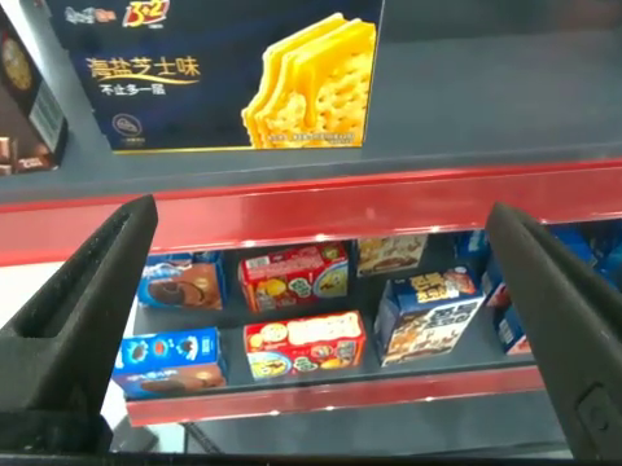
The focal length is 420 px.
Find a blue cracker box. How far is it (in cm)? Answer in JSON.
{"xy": [249, 71], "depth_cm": 22.7}
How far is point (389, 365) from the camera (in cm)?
59.8
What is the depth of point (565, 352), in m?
0.088
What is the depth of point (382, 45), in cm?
33.7
